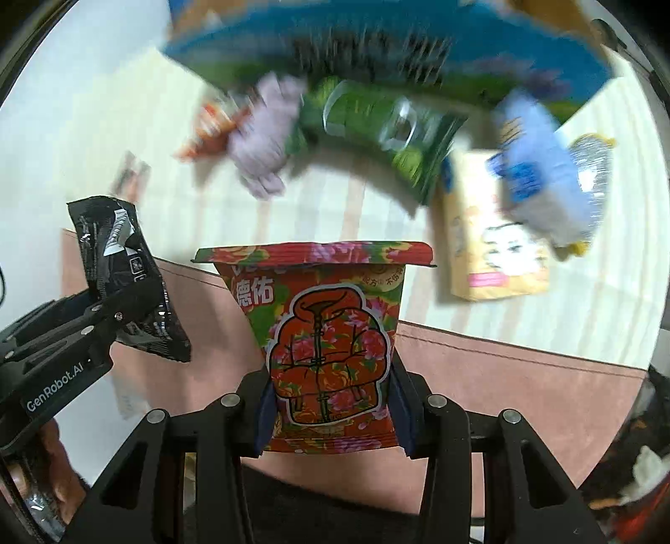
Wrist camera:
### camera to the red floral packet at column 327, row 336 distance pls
87 millimetres

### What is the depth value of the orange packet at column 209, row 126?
168 millimetres

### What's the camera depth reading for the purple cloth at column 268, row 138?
159 millimetres

